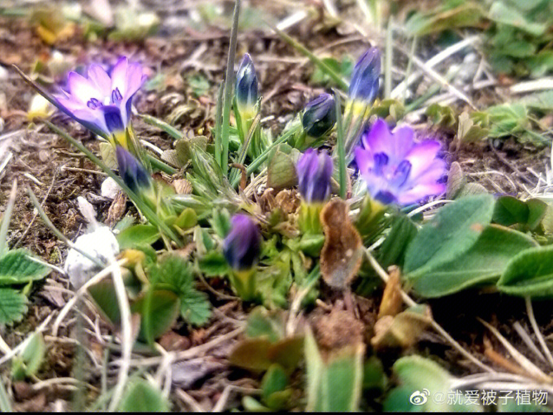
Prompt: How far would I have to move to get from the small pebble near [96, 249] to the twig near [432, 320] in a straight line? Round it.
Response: 7 cm.

